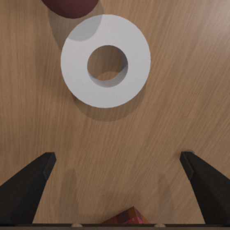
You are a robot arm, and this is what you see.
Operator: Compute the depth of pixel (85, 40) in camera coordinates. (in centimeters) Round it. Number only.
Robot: 11
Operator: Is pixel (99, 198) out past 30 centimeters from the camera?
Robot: no
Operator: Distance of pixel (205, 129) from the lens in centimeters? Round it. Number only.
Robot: 20
